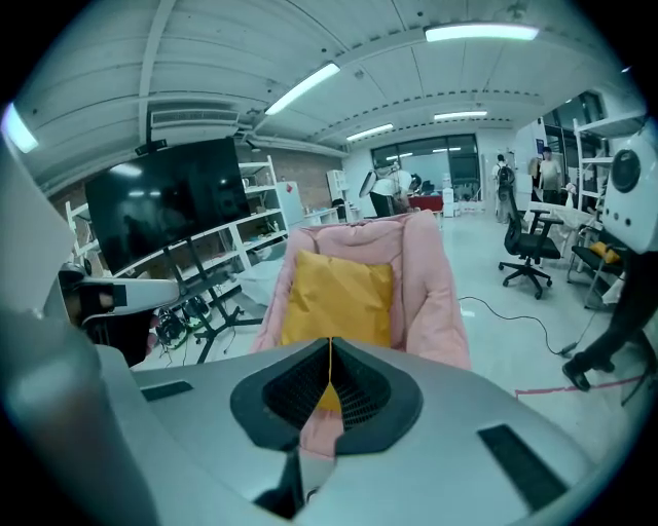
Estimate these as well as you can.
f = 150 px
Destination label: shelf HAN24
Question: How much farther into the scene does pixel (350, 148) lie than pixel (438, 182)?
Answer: roughly 0.73 m

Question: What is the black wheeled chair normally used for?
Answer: It is normally used for sitting on, such as at a desk.

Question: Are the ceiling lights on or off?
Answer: The ceiling lights are on.

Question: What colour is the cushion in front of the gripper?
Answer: The cushion is yellow.

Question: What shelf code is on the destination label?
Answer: HAN24

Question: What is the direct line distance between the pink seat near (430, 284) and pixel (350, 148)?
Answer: roughly 5.92 m

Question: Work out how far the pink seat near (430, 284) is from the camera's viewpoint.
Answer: roughly 0.43 m

